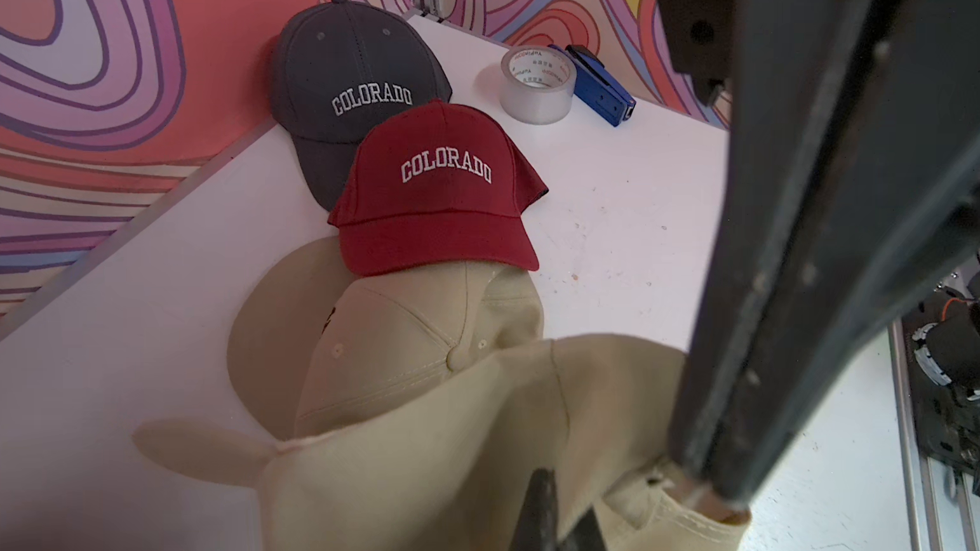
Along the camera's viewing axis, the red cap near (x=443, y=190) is 360 mm out.
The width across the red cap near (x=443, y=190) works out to 197 mm.
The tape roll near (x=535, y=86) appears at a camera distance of 568 mm.
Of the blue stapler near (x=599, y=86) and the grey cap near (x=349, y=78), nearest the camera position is the grey cap.
